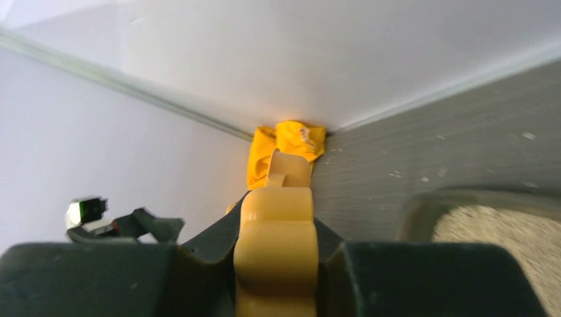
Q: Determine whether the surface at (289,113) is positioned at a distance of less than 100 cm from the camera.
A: Yes.
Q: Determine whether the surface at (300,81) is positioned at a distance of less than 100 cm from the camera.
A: Yes.
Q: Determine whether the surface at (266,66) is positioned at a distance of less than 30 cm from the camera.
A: No.
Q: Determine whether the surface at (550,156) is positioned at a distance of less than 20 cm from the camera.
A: No.
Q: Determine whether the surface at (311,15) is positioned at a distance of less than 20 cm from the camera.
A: No.
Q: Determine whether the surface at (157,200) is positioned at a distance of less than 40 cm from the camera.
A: No.
